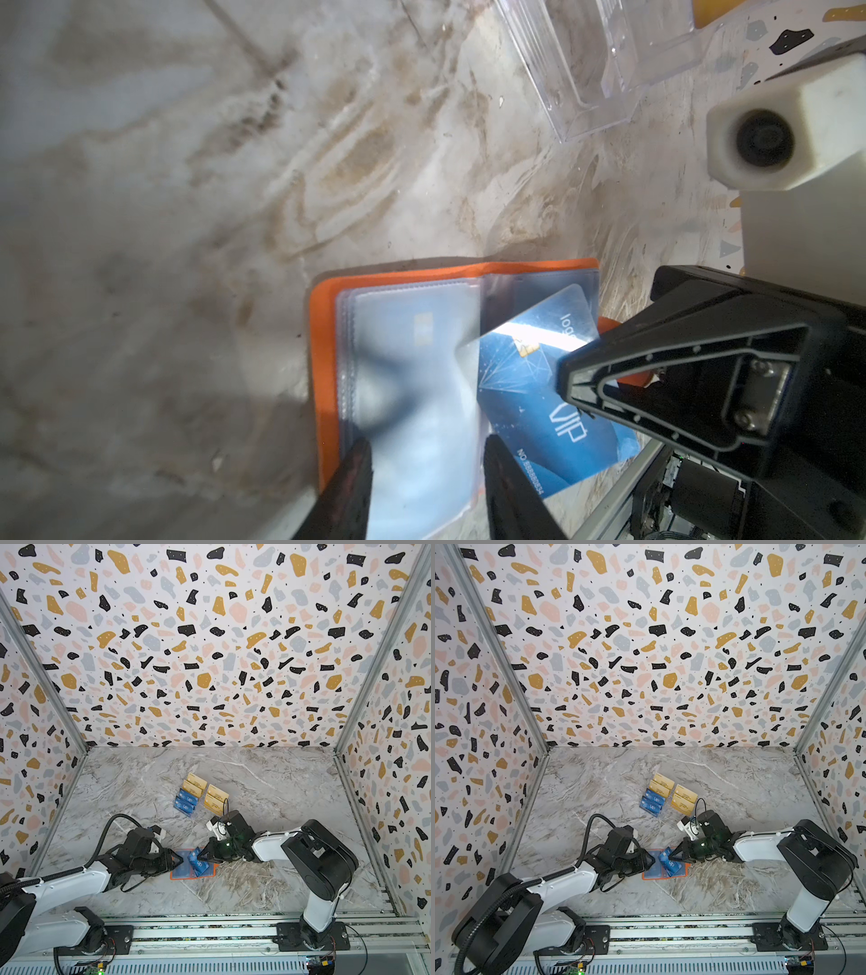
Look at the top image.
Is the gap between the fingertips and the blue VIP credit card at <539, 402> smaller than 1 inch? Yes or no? No
